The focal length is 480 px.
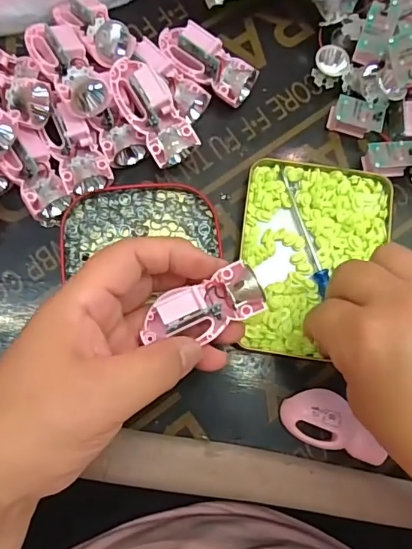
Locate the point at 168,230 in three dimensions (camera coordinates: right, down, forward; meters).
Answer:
(-0.025, -0.029, 0.317)

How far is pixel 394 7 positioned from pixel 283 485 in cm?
31.6

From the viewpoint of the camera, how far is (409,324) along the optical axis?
0.209 meters

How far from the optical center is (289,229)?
0.322 metres

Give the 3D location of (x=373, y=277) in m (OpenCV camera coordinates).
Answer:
(0.086, 0.002, 0.243)

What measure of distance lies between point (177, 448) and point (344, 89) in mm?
267

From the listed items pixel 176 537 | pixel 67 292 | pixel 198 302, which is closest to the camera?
pixel 67 292

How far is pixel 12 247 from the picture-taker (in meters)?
0.310

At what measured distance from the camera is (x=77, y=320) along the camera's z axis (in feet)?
0.690

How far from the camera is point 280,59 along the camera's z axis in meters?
0.350

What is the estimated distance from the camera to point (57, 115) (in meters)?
0.304

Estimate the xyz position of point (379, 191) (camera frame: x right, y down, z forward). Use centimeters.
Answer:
(11.6, -5.6, 32.2)

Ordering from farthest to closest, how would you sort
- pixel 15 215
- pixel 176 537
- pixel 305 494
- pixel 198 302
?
pixel 176 537 > pixel 15 215 > pixel 305 494 > pixel 198 302

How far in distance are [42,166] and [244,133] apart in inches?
5.35

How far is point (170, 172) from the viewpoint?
1.071 feet

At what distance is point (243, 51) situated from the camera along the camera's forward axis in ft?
1.137

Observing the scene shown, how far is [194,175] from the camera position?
12.86 inches

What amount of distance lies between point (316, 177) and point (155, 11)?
166 mm

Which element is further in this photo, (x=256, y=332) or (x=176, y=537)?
(x=176, y=537)

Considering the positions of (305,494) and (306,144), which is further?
(306,144)

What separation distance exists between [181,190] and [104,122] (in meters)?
0.065

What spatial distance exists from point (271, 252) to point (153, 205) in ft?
0.274

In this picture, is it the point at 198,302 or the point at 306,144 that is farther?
the point at 306,144
